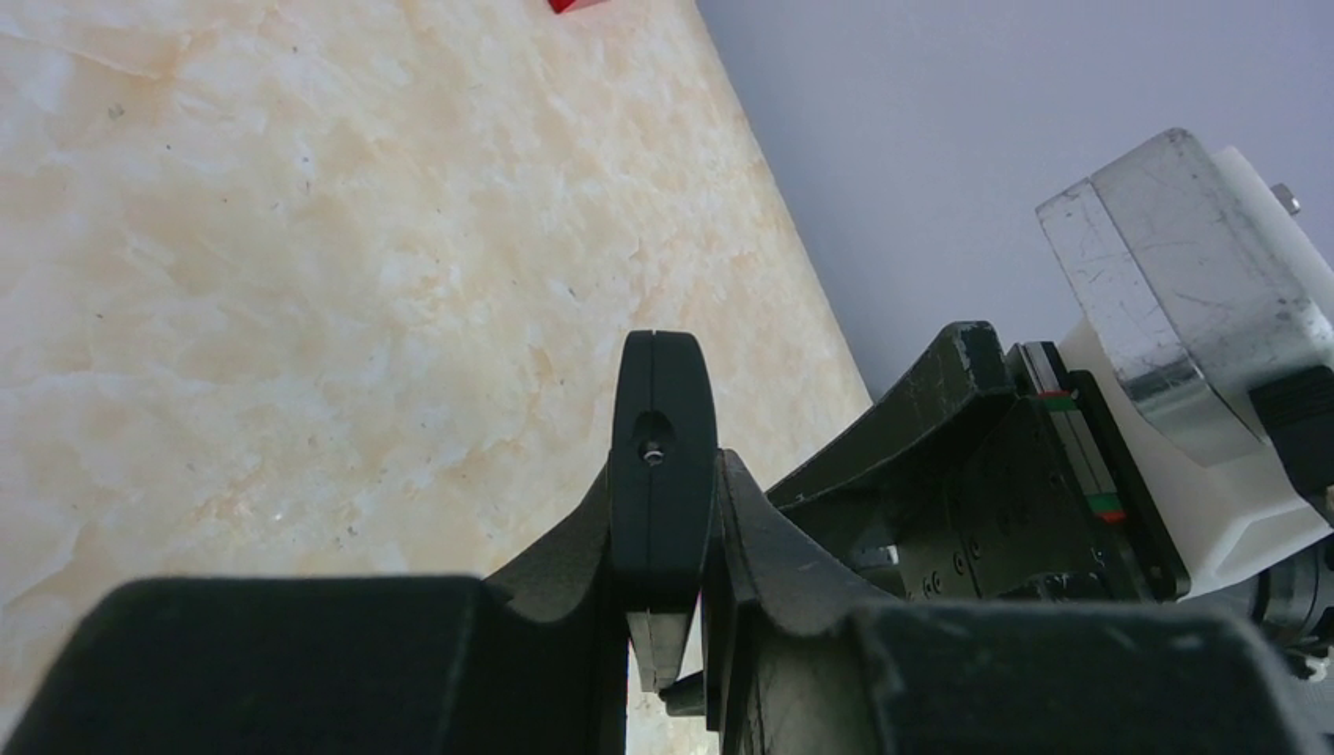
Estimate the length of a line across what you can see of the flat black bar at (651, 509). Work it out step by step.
Real size: about 1.2 cm
Endpoints: (611, 505), (709, 515)
Size in pixels = sqrt((709 - 611)^2 + (515 - 505)^2) = 99 px
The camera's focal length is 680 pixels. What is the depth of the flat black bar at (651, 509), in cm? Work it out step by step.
Depth = focal length * real size / size in pixels = 680 * 1.2 / 99 = 8.2 cm
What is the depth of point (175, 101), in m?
0.257
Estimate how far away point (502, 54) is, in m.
0.416
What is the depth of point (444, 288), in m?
0.336
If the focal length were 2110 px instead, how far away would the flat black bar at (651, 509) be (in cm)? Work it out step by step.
Depth = focal length * real size / size in pixels = 2110 * 1.2 / 99 = 25.6 cm
